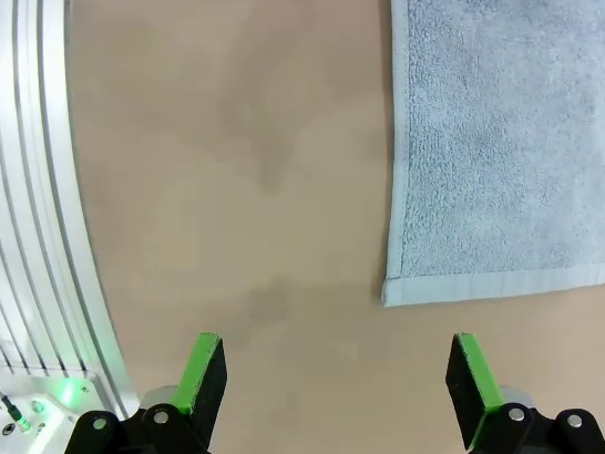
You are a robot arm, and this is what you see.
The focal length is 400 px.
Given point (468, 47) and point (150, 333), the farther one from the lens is point (150, 333).
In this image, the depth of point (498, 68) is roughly 18.1 cm.
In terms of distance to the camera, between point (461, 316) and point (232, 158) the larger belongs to point (461, 316).
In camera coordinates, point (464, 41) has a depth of 17.6 cm.
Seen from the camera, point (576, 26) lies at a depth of 17.3 cm.
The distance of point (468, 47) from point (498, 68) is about 2.0 cm.
